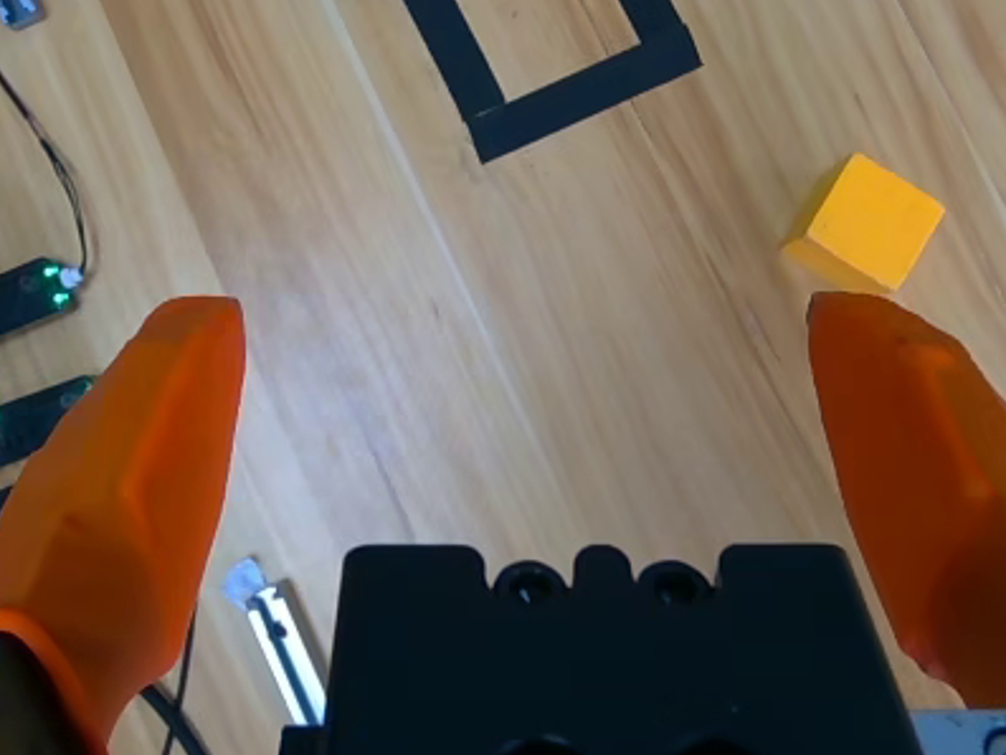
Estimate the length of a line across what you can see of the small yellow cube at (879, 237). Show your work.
Real size ~ 4.4 cm
Edge pixels: (814, 198), (916, 259)
Size in pixels = sqrt((916 - 814)**2 + (259 - 198)**2) = 119 px
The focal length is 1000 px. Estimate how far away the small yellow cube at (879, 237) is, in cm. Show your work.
Distance from the camera = focal length * real size / size in pixels = 1000 * 4.4 / 119 = 37.0 cm
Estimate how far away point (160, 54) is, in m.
0.422
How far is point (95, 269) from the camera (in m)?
0.413
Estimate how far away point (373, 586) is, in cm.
8.1
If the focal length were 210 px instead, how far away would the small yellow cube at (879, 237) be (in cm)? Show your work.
Distance from the camera = focal length * real size / size in pixels = 210 * 4.4 / 119 = 7.8 cm
